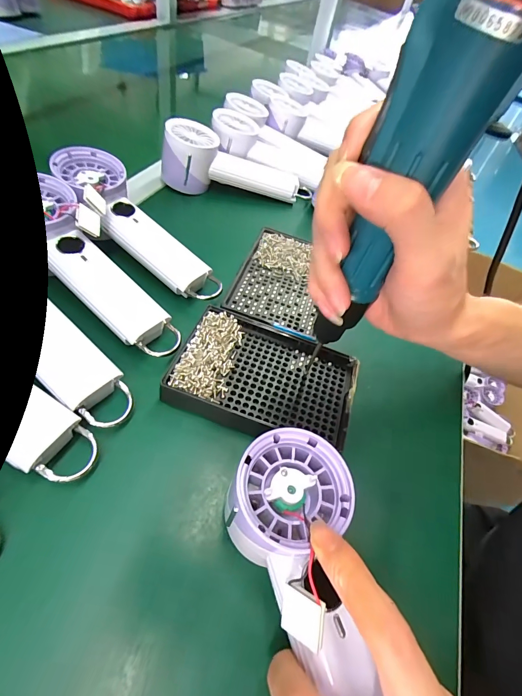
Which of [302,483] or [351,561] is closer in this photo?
[351,561]

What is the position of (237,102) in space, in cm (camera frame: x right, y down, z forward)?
(-3.2, -34.2, 47.6)

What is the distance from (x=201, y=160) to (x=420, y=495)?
40.5 cm

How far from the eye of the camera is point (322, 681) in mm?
146

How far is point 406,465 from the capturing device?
286 millimetres

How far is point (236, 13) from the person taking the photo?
3.736 ft

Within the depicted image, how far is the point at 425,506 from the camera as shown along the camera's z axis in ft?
0.872

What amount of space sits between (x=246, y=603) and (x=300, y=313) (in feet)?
0.722

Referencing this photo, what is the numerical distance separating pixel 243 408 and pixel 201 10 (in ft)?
4.335

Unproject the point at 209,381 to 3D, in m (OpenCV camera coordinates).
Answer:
(-0.038, 0.024, 0.248)

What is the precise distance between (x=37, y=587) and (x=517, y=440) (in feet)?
3.515

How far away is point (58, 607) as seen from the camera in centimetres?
17.9

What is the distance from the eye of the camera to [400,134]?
0.456ft

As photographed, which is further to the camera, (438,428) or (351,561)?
(438,428)

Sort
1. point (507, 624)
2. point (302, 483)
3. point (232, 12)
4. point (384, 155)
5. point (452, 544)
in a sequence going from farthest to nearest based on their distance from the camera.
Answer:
point (232, 12)
point (452, 544)
point (507, 624)
point (302, 483)
point (384, 155)

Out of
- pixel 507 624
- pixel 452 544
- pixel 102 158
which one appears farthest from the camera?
pixel 102 158

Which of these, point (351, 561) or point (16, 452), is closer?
point (351, 561)

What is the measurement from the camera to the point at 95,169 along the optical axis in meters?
0.332

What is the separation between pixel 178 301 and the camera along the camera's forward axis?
0.316 metres

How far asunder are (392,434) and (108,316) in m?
0.256

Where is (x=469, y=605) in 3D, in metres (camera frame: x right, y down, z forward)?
(0.135, 0.167, 0.222)

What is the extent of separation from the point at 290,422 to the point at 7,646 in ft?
0.621

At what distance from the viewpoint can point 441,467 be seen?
0.277 m
